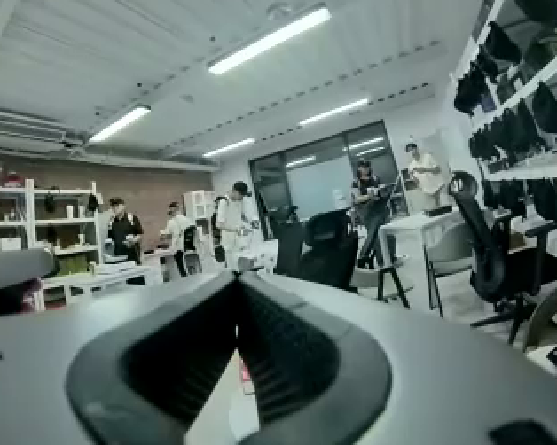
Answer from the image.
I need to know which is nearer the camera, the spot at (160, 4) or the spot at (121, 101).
The spot at (160, 4).

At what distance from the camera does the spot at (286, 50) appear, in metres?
Approx. 2.59 metres.

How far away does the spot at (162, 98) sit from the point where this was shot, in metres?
Approx. 2.77 metres.

